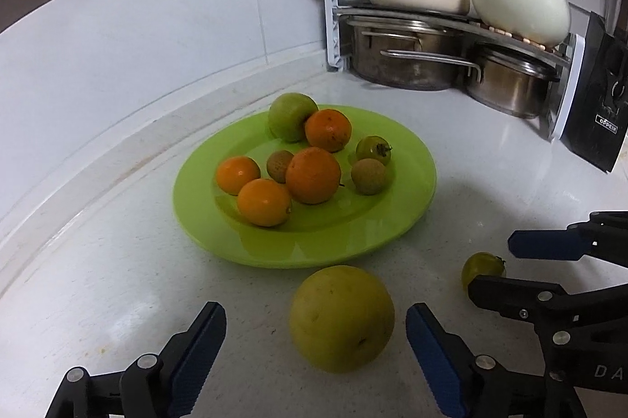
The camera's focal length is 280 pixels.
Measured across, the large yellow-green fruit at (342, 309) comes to 1.9 inches.
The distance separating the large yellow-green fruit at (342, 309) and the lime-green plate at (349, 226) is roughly 3.2 inches.
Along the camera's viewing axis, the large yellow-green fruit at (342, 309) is 4.3 inches out.
